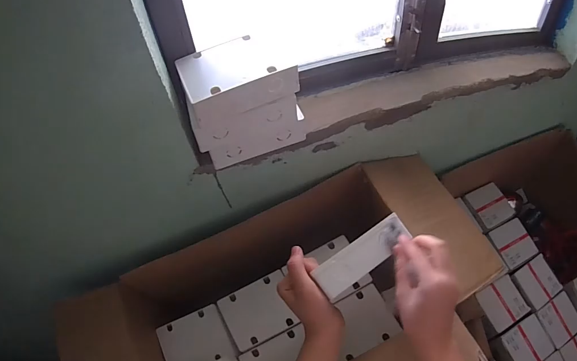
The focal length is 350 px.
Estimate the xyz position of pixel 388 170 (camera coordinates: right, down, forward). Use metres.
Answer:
(0.173, -0.018, 0.594)

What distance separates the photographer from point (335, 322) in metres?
0.390

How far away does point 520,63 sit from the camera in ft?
1.885

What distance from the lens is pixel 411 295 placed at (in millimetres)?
361

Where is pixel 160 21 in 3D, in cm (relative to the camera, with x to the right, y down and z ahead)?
(-16.4, -19.9, 38.8)

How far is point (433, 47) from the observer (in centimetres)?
56.4

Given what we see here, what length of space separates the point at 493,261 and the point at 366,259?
0.279m

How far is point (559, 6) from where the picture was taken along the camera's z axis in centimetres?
53.0

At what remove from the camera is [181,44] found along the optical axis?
1.387 feet

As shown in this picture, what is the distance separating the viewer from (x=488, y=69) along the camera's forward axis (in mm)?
566

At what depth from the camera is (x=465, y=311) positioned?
61.8cm

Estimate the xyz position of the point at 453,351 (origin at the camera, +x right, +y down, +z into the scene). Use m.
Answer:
(0.180, 0.190, 0.327)

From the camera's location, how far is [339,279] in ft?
1.303

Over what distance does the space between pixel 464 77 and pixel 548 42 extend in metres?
0.310
